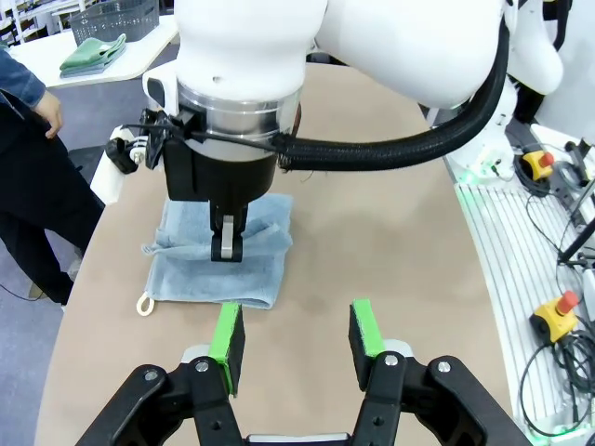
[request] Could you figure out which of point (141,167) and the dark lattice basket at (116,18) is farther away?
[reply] The dark lattice basket at (116,18)
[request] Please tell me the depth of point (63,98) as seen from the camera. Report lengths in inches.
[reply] About 92 in
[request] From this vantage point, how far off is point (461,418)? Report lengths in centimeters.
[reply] About 8 cm
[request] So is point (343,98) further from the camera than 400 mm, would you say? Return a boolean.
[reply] True
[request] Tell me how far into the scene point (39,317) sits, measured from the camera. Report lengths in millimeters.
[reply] About 1195 mm
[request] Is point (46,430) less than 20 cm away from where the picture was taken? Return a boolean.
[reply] False
